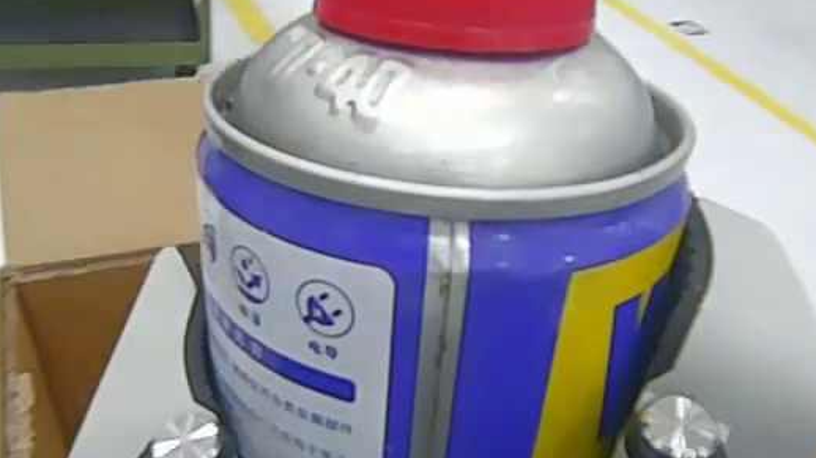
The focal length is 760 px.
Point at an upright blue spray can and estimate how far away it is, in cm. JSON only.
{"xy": [427, 269], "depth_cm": 7.8}
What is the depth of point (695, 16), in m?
2.97
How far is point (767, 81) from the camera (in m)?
2.58
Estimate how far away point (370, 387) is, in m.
0.09
